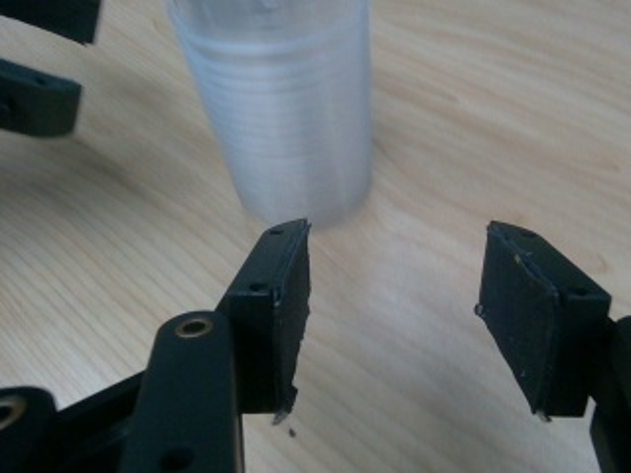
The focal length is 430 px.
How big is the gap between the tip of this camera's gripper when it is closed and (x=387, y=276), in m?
0.084

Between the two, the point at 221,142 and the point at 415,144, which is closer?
the point at 221,142

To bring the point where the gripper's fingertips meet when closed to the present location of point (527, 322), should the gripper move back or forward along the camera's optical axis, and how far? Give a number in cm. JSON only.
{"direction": "back", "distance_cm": 3.4}

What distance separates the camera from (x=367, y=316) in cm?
18.4

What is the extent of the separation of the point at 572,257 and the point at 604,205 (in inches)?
1.51

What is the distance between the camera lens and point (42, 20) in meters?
0.199

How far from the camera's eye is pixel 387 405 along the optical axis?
16.2cm

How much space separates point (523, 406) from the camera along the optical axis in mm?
156

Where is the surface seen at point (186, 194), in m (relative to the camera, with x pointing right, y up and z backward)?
(-0.068, 0.022, -0.234)

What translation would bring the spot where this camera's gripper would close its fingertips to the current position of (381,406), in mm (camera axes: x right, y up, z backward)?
(6, -59, -51)

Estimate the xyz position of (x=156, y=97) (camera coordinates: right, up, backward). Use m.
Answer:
(-0.101, 0.089, -0.284)

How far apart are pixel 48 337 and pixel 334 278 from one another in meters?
0.126

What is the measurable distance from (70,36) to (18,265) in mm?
110

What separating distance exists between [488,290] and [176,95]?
0.816ft

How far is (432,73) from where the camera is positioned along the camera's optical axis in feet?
0.898

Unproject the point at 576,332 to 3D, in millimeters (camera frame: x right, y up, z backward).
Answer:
(44, -16, -68)

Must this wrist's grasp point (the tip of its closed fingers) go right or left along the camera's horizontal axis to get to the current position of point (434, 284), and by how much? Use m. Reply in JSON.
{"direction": "right", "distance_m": 0.035}

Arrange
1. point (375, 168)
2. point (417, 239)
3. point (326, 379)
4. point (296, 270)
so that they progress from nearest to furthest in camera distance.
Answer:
point (296, 270), point (326, 379), point (417, 239), point (375, 168)

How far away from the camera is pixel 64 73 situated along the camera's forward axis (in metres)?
0.307

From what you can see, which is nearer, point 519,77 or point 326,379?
point 326,379

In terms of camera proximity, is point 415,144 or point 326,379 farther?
point 415,144

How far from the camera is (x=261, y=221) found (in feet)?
0.707

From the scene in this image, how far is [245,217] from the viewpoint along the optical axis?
0.725 feet

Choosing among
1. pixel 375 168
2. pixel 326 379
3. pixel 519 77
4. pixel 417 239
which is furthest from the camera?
pixel 519 77

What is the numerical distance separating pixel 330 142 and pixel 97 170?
15.1 centimetres

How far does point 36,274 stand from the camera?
214mm

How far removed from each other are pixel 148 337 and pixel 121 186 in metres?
0.095
